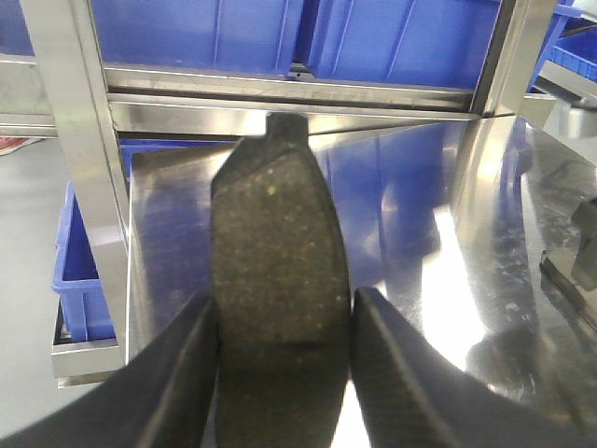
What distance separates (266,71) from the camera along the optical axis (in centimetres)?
75.3

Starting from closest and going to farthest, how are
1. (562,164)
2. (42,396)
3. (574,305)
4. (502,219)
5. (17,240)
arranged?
(574,305) < (502,219) < (562,164) < (42,396) < (17,240)

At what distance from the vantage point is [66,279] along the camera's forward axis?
814 millimetres

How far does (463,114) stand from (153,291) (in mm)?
582

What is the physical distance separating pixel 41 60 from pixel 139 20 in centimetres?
18.6

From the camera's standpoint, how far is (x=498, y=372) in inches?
14.03

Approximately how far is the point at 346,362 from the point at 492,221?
0.456m

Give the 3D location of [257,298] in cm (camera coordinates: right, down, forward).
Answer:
(-0.7, 2.2, 10.7)

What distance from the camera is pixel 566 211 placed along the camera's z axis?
1.770 feet

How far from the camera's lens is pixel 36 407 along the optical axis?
110.7 centimetres

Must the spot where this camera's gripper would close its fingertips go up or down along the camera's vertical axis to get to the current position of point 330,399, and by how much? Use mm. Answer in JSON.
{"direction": "down", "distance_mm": 19}

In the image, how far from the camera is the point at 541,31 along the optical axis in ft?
2.229

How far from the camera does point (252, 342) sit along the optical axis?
0.109 m

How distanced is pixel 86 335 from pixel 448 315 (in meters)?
0.708

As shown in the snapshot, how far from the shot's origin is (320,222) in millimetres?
104

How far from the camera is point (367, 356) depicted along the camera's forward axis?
10.2 centimetres

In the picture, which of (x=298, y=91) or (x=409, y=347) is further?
(x=298, y=91)

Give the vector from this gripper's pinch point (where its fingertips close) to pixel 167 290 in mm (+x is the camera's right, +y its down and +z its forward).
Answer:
(-109, 49, 298)

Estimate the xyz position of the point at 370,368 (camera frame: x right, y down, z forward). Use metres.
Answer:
(0.018, 0.036, 0.099)

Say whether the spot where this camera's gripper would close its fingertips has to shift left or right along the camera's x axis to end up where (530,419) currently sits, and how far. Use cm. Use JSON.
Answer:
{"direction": "right", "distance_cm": 3.4}

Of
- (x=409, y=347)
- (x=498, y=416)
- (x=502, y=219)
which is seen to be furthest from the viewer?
(x=502, y=219)

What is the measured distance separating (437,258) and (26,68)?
0.519 meters

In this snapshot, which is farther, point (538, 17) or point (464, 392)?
point (538, 17)

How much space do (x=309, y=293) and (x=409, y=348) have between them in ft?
0.091

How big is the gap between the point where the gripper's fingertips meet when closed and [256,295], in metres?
0.018

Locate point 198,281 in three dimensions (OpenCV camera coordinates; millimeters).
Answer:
(-82, 73, 428)

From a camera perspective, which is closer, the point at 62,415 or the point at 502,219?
the point at 62,415
